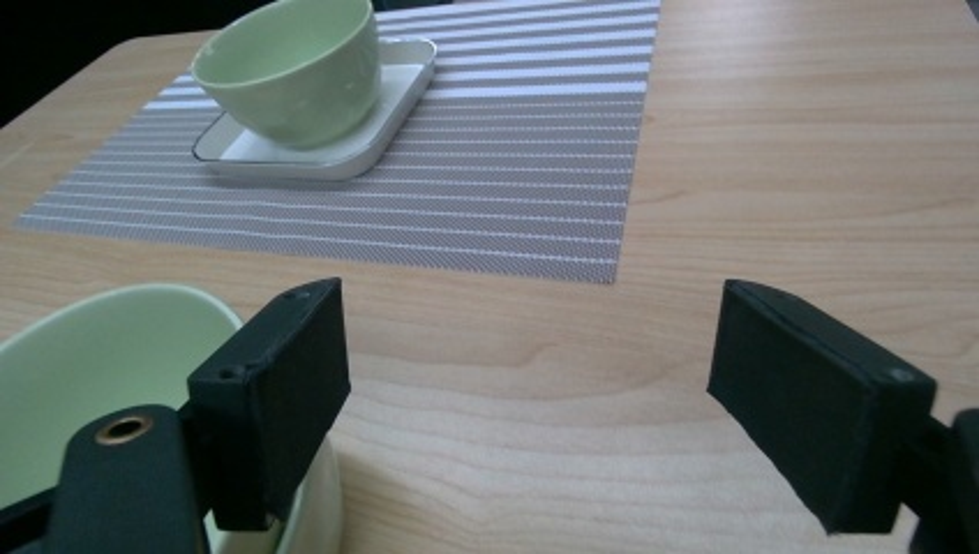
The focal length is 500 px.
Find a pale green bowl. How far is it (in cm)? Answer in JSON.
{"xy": [252, 65], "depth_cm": 35.9}
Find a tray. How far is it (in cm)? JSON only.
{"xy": [252, 165], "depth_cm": 32.2}
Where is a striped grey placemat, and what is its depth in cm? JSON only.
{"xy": [490, 195], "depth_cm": 28.1}
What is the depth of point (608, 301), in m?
0.221
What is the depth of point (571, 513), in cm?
17.1
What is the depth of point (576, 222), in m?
0.254
